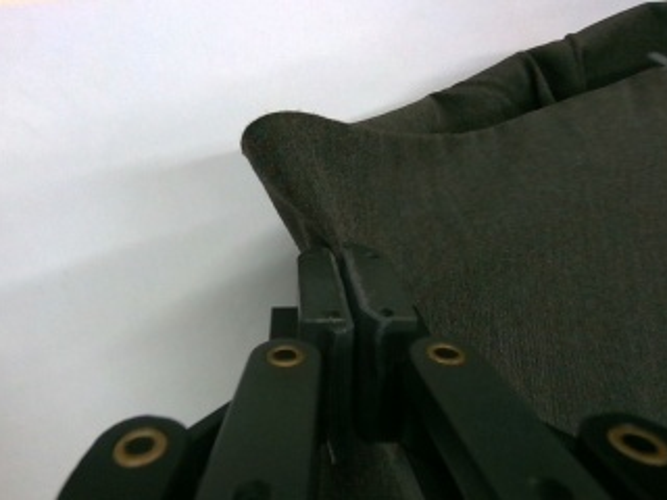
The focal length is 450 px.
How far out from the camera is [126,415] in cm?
15.8

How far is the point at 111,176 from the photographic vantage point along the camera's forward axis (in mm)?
196

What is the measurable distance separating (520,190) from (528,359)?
7.5 centimetres

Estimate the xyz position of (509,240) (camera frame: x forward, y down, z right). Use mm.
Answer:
(201, -4, 76)

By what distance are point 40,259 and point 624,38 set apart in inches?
12.45

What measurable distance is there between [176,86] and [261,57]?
0.177 ft

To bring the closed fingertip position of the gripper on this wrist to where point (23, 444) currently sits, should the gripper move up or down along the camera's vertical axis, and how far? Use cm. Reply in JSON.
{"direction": "down", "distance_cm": 5.9}

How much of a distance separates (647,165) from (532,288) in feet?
0.331

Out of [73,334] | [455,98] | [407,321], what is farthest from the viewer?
[455,98]

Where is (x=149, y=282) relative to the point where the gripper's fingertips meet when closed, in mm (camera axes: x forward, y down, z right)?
(67, 6, -77)

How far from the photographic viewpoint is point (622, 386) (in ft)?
0.629

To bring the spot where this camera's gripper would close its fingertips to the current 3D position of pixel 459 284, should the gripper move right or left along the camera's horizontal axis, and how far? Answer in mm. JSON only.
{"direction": "right", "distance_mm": 50}

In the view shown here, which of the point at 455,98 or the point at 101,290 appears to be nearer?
the point at 101,290

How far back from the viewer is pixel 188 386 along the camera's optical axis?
169 millimetres

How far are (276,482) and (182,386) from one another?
0.435 feet

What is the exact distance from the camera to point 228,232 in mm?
201

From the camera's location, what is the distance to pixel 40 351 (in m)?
0.158

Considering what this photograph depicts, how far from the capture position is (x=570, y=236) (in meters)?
0.210

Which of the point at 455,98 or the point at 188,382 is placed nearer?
the point at 188,382

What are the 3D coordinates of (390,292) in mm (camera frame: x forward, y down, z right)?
(88, 8, 11)

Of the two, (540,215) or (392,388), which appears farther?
(540,215)

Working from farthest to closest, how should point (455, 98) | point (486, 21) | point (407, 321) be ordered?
point (486, 21), point (455, 98), point (407, 321)

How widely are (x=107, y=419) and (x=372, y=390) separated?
11.9cm

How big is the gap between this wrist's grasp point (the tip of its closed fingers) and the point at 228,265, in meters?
0.093

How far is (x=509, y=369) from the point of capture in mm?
184

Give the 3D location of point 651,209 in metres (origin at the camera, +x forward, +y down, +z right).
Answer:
(0.226, -0.019, 0.151)

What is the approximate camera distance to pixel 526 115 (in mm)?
232
